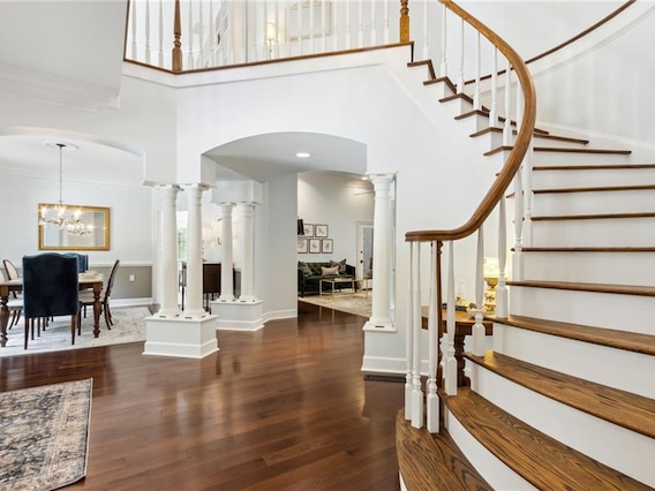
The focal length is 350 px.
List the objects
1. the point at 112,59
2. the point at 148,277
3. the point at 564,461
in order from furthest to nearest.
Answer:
the point at 148,277 > the point at 112,59 > the point at 564,461

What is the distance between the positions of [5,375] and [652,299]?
4.74 m

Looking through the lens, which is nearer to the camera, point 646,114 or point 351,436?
point 351,436

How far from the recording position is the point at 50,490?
1.67m

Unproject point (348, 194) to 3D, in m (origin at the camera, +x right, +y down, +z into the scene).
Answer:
(0.64, -1.52, 10.36)

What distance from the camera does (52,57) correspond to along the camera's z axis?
8.47 ft

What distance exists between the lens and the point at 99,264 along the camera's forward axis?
7.03 m

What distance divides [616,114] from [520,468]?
3120 mm

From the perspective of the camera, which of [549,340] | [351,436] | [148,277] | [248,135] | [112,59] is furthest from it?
[148,277]

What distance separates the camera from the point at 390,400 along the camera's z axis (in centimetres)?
268

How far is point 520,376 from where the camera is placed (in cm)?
143

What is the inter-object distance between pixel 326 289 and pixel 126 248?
470 centimetres

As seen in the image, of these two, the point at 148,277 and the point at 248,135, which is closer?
the point at 248,135

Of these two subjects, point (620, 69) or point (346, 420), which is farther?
point (620, 69)

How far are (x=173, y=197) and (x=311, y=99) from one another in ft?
6.17

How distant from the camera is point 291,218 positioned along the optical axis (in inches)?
236

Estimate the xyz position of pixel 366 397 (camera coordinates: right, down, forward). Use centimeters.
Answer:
(31, 119, 274)

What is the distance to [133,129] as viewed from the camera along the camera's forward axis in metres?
3.61

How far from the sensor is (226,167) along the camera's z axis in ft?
14.5

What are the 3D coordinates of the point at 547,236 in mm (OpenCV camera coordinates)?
(1335, -53, 2102)

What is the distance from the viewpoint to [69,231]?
20.3 feet

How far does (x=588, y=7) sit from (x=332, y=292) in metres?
6.91

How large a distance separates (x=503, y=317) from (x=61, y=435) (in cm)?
268
